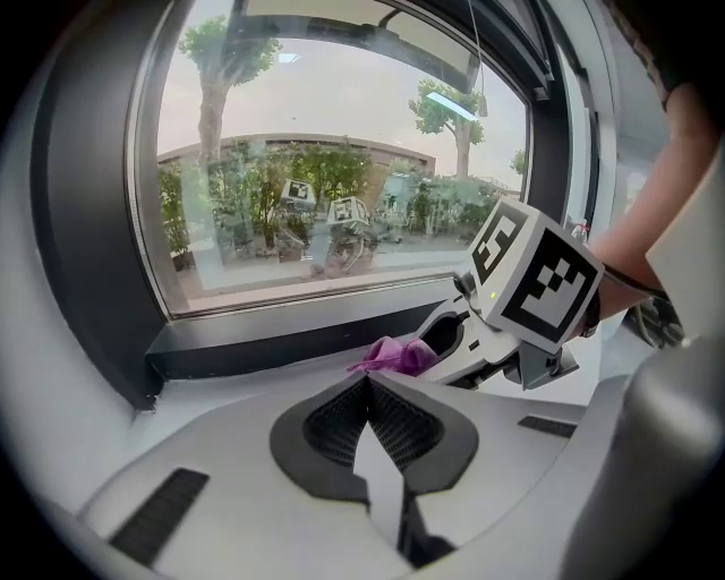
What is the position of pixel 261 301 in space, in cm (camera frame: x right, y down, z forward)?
(-15.6, 2.1, 23.7)

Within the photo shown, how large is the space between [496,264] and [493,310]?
0.096ft

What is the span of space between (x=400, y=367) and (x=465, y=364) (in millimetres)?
64

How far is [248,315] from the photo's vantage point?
8.13 inches

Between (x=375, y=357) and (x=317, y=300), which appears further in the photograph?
(x=317, y=300)

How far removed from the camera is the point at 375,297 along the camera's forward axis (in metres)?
0.268

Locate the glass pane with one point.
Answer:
(339, 158)

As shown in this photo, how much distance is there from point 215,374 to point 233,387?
32 millimetres

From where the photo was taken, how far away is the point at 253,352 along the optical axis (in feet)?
0.570

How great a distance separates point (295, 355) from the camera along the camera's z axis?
19.9 cm

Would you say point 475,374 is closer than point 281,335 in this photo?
Yes

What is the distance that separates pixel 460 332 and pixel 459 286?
39 mm

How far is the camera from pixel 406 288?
0.299m

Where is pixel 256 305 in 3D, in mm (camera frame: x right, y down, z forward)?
(-160, 26, 231)

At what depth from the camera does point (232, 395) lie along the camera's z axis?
15.1 centimetres

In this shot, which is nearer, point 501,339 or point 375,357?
point 501,339

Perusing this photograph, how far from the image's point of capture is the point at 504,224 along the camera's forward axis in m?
0.086

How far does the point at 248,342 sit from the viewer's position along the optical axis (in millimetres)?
167
